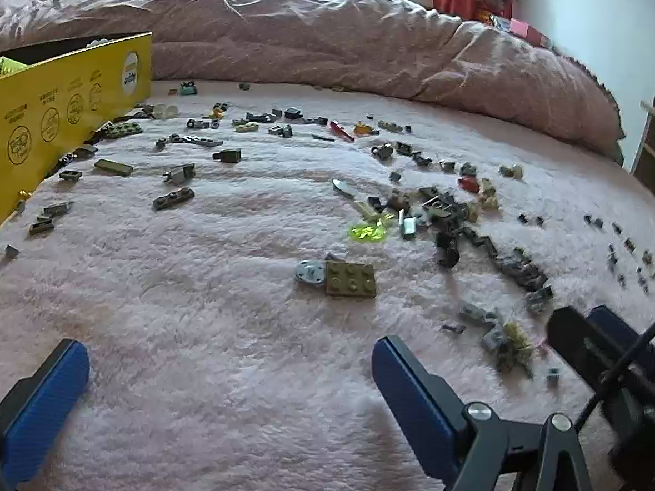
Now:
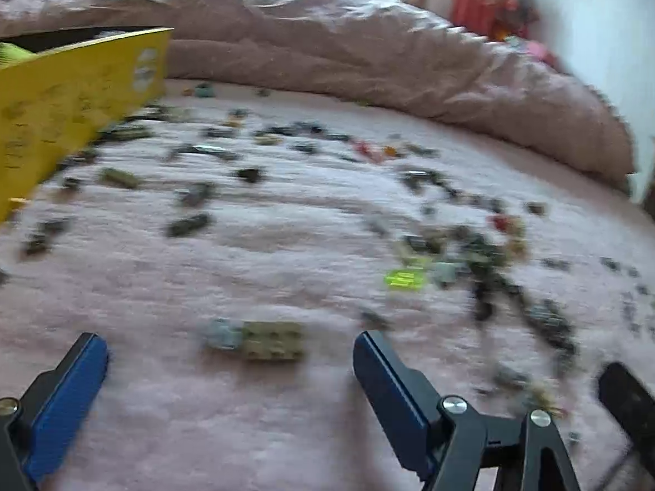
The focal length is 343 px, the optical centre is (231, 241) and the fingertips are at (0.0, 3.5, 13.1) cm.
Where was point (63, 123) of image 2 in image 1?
[59, 124]
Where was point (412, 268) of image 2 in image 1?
[374, 223]
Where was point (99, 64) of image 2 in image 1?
[88, 70]
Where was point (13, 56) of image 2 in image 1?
[7, 68]
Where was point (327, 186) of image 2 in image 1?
[298, 161]
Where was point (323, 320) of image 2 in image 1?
[290, 266]
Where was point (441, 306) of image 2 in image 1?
[404, 254]
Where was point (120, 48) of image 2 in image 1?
[105, 54]
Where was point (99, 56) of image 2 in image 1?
[87, 63]
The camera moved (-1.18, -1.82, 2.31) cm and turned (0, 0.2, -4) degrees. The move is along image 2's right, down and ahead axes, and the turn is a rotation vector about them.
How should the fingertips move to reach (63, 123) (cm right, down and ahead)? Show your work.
In image 1: (59, 124)
Lens distortion: too large to triangulate
Depth by eye ~ 21.0 cm
Right of the camera ~ -11.8 cm
Down from the camera ~ -8.3 cm
Offset = (right, down, depth) - fingertips = (-11.8, -8.3, 21.0) - (0.0, 3.5, 13.1) = (-11.8, -11.8, 7.9) cm
Between the fingers? no
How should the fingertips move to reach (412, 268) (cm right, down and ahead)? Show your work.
In image 1: (374, 223)
Lens distortion: too large to triangulate
Depth by eye ~ 15.6 cm
Right of the camera ~ 9.2 cm
Down from the camera ~ 1.4 cm
Offset = (right, down, depth) - fingertips = (9.2, 1.4, 15.6) - (0.0, 3.5, 13.1) = (9.2, -2.1, 2.5) cm
Between the fingers? no
